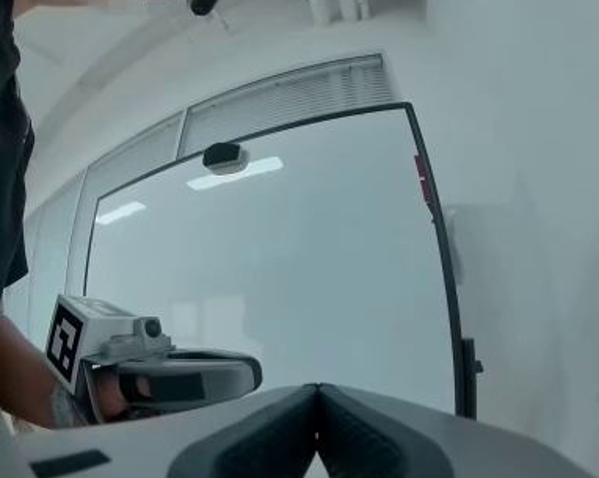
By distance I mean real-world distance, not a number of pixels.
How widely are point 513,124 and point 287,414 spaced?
117.3 centimetres

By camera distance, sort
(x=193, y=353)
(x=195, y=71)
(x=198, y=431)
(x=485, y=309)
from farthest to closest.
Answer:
1. (x=195, y=71)
2. (x=485, y=309)
3. (x=193, y=353)
4. (x=198, y=431)

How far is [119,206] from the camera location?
33.02 inches

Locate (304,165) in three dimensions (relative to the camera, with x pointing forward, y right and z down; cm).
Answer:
(60.1, 1.3, -18.9)

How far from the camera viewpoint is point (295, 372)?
1.501 ft

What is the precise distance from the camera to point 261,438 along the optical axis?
61 mm

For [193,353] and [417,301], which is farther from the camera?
[417,301]

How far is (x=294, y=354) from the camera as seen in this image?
471 mm

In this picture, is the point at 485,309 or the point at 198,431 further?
the point at 485,309

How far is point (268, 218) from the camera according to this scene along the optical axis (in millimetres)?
588

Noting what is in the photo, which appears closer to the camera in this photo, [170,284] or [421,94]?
[170,284]

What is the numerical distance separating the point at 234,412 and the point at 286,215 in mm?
517

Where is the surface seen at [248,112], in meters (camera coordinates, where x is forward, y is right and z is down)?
(1.208, -0.275, -0.681)

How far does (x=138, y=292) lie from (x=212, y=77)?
1399mm

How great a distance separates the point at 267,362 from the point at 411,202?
18.90 inches

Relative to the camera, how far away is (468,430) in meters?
0.051

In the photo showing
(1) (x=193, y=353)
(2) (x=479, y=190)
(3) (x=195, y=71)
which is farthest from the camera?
(3) (x=195, y=71)

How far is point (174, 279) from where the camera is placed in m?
0.636

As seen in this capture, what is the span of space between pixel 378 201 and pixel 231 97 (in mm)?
1217

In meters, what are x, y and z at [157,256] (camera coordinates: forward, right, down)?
(0.685, -0.443, 0.045)

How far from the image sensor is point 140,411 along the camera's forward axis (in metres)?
0.142

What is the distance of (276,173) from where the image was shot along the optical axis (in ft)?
2.039

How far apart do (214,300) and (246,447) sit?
56.4cm
